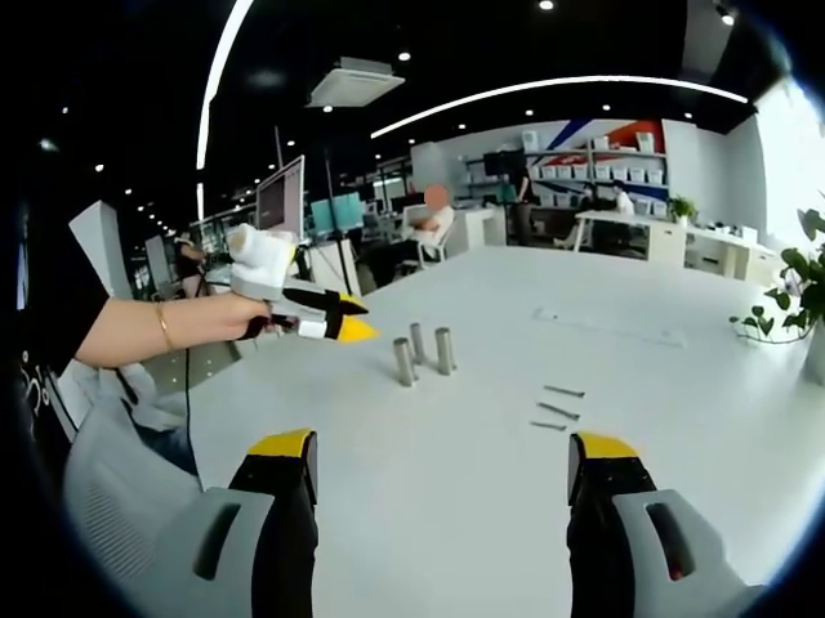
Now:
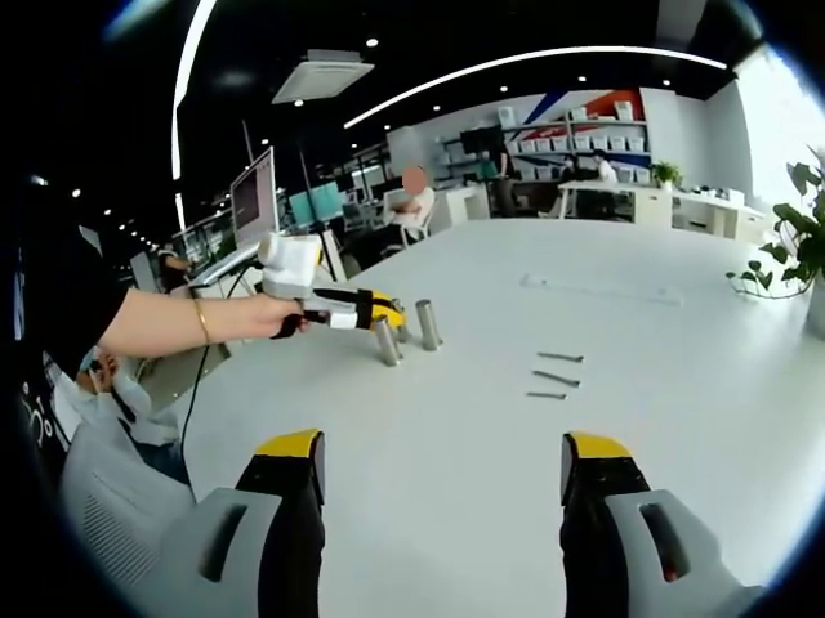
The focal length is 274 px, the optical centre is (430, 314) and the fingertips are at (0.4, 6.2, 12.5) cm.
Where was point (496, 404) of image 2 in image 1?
[503, 431]
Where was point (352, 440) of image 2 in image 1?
[363, 453]
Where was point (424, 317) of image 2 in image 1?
[442, 343]
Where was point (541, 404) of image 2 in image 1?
[543, 434]
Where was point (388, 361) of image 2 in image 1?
[404, 381]
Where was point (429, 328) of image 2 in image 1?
[446, 354]
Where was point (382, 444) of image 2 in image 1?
[392, 459]
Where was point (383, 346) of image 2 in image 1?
[401, 367]
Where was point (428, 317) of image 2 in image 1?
[446, 344]
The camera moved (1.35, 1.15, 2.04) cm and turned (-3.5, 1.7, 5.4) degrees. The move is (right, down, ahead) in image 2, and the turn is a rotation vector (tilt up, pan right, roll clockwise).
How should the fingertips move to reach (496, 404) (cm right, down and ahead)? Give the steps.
Same point in image 1: (503, 431)
Lens distortion: small
With the camera's turn undone = (503, 431) rotated by (3.5, -1.7, -5.4) degrees = (502, 404)
Disparity in x = 502 − 496 = 6 px, too small to triangulate
Depth by eye ≈ 24.5 cm
Right of the camera ≈ 6.3 cm
Down from the camera ≈ 8.6 cm
From the fingertips = (right, down, depth) − fingertips = (6.3, 8.6, 24.5) − (0.4, 6.2, 12.5) = (5.9, 2.4, 12.0) cm
Would closing now pinch that exact spot? no
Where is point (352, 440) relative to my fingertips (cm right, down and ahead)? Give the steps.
Same point in image 1: (363, 453)
Lens distortion: too large to triangulate
Depth by eye ≈ 23.7 cm
Right of the camera ≈ -7.5 cm
Down from the camera ≈ 12.2 cm
From the fingertips = (right, down, depth) − fingertips = (-7.5, 12.2, 23.7) − (0.4, 6.2, 12.5) = (-7.9, 6.0, 11.2) cm
Would closing now pinch that exact spot? no
